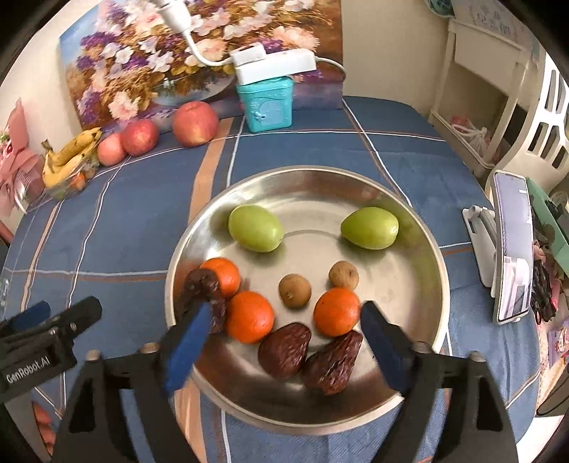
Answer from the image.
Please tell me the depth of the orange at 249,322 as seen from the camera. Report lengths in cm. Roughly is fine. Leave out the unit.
14
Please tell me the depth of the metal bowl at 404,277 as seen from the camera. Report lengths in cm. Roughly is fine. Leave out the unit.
17
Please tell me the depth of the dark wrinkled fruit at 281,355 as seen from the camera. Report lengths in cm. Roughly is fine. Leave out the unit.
13
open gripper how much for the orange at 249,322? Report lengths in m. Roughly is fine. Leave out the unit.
0.03
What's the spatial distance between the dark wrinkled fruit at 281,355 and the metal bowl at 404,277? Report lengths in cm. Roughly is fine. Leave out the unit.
13
